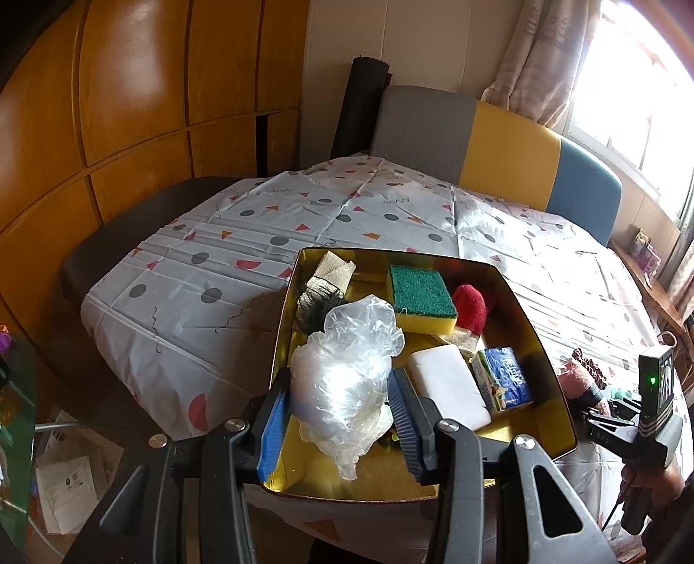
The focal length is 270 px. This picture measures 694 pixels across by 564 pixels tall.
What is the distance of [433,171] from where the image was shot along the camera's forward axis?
0.89m

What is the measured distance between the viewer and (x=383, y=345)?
122mm

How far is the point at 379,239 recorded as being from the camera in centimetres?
44.2

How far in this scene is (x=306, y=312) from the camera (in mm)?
259

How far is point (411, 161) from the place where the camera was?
0.91 meters

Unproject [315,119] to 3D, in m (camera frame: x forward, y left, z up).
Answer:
(1.201, 0.143, 0.999)

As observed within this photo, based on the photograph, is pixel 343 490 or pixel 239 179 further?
pixel 239 179

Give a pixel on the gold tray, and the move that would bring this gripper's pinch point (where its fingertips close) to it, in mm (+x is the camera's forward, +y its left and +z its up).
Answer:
[547,368], offset (83, -218, -35)

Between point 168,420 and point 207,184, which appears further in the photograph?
point 207,184

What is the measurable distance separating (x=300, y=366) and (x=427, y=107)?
109.5 cm

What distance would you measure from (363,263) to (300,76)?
1346 mm

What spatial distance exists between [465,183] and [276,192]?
0.72 meters

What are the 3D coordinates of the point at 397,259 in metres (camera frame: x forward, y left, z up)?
(0.336, -0.073, 0.056)

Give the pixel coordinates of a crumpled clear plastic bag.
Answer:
[347, 377]

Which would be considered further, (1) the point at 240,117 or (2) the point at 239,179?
(1) the point at 240,117

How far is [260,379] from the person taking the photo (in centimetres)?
24.3

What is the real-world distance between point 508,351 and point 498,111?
3.217 ft

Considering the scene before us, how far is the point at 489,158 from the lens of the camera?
0.78 meters

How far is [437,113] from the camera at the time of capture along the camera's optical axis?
783 millimetres
